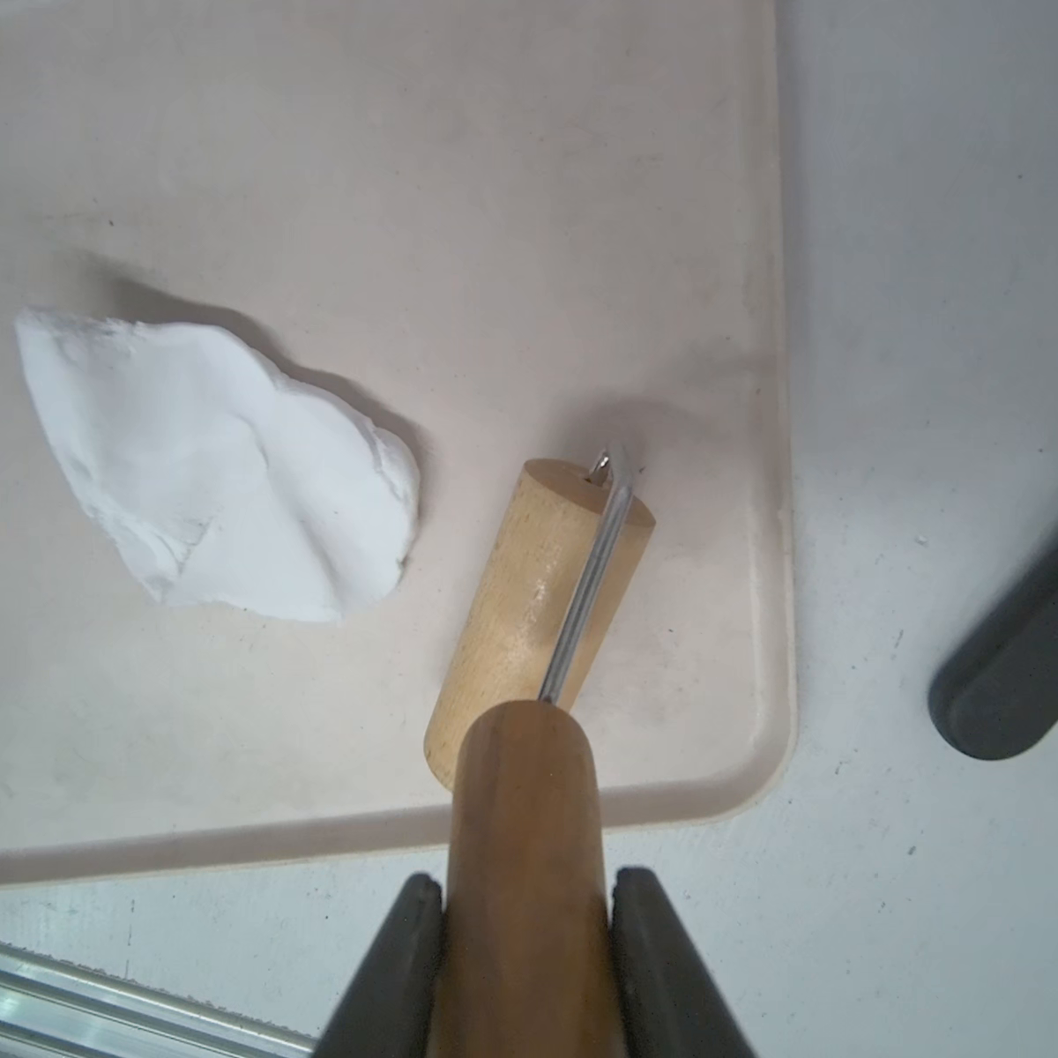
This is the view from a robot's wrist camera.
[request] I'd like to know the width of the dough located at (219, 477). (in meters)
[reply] 0.107 meters
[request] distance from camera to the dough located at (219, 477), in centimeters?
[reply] 18.2 centimeters
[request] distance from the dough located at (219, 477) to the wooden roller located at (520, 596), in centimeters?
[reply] 10.1 centimeters
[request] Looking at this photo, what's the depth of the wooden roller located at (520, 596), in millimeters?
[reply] 154 millimeters
